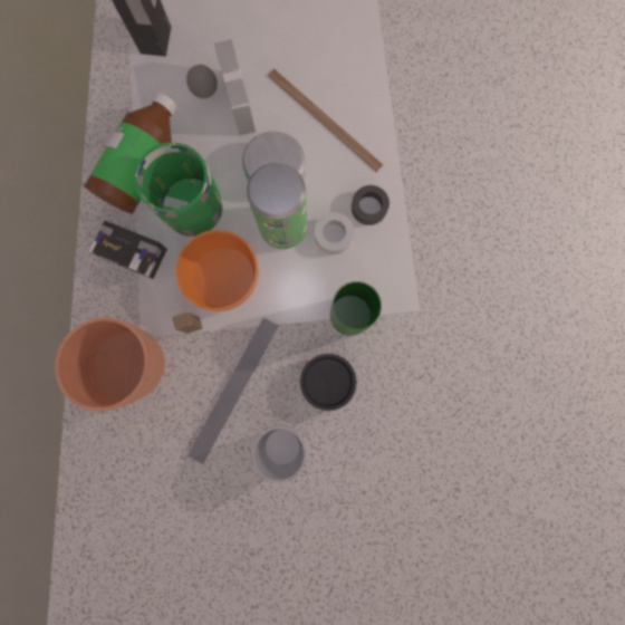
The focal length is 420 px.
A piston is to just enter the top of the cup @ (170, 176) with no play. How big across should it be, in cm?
Approximately 8.0cm
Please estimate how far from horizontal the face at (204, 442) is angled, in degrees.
Approximately 1°
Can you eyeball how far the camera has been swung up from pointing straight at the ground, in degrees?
Approximately 8°
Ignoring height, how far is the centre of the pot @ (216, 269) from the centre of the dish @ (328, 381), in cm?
Approximately 19.9cm
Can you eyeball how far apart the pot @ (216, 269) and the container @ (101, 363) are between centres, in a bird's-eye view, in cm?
Approximately 16.9cm
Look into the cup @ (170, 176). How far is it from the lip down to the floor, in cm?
Approximately 8.5cm
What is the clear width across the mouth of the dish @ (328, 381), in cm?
Approximately 6.3cm
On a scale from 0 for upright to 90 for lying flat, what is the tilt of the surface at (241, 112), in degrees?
Approximately 1°
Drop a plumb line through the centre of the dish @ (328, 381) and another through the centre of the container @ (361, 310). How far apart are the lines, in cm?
Approximately 9.3cm
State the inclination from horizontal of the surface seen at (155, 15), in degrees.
Approximately 90°
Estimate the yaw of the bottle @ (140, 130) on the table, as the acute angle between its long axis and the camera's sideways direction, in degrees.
Approximately 64°
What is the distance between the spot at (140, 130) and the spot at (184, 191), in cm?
Approximately 9.1cm
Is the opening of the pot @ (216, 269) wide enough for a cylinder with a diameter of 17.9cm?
No
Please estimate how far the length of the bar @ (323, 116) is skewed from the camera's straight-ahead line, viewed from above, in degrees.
Approximately 46°
